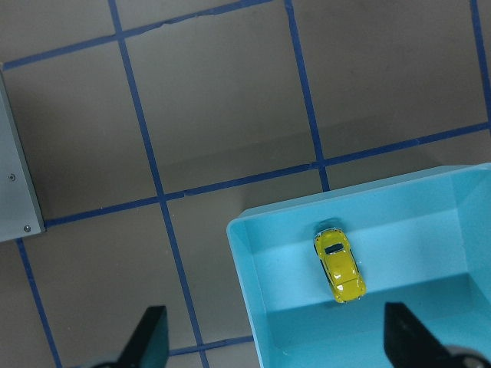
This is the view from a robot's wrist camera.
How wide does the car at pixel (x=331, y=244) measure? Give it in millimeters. 44mm.
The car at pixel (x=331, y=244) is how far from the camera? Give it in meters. 0.495m.
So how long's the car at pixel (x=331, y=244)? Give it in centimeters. 10.8cm.
